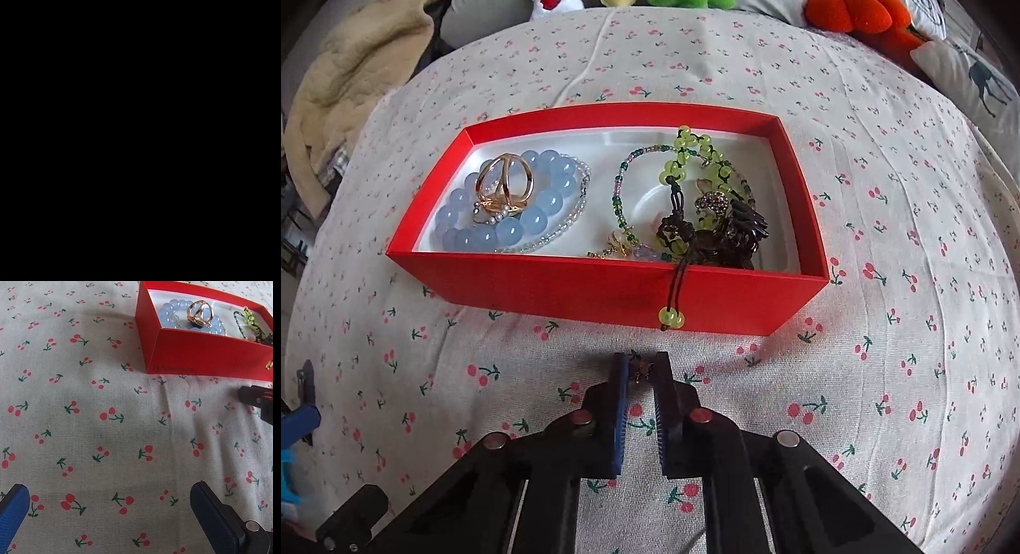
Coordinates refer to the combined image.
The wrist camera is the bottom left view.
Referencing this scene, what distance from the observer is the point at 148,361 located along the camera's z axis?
0.180 m

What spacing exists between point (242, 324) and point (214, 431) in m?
0.149

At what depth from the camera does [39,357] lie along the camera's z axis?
17.3 centimetres

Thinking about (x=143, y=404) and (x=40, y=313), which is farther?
(x=40, y=313)

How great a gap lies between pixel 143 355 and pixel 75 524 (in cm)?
16.5

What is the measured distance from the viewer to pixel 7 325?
190 millimetres

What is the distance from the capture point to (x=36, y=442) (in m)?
0.143

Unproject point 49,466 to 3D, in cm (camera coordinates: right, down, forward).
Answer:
(-6.6, 3.8, 13.8)

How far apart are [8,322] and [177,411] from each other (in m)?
0.229

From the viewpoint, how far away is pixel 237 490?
5.97 inches

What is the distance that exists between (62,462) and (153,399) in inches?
3.72

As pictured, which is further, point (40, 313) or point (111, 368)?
point (40, 313)

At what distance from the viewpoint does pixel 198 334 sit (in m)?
0.149

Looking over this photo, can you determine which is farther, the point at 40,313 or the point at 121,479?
the point at 40,313

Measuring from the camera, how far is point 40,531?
0.376 feet

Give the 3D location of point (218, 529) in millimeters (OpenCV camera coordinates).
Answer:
(39, 50, 76)

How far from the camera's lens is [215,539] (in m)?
0.075

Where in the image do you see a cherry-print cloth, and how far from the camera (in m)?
[56,377], 0.167 m
